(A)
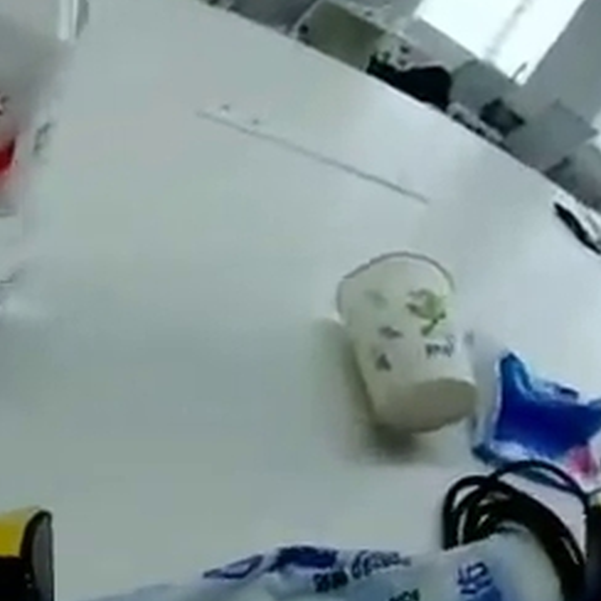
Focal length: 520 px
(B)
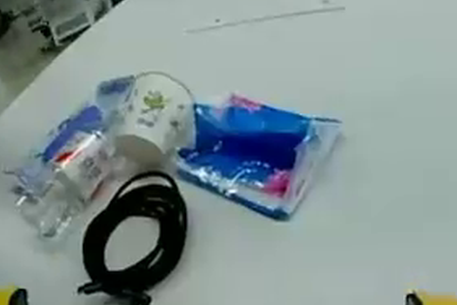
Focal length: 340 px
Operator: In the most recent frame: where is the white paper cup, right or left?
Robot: Left
